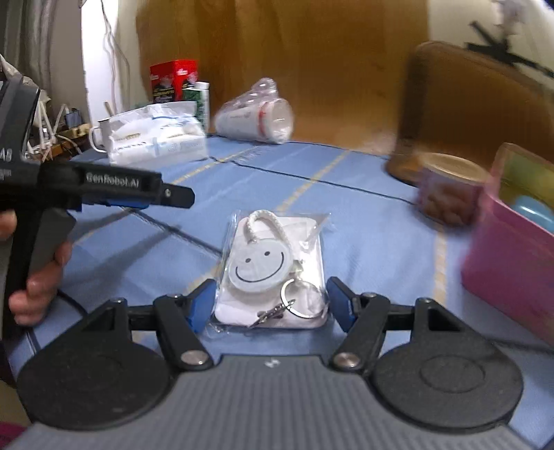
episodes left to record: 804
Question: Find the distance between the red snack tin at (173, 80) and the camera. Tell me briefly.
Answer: Somewhere near 463 mm.

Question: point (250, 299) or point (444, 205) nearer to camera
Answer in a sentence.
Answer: Point (250, 299) is closer to the camera.

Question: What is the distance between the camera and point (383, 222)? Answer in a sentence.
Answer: The depth is 223 mm.

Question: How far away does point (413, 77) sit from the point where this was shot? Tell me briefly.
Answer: About 361 mm.

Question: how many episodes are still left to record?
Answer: 804 episodes

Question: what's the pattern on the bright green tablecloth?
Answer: the cloth is blue, not green, with yellowish stripes

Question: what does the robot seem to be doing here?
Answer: it looks like it's picking up or placing a clear-wrapped item on the table.

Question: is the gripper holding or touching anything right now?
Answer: its fingers are on either side of a clear plastic packet with something white inside, and seem to be touching it.

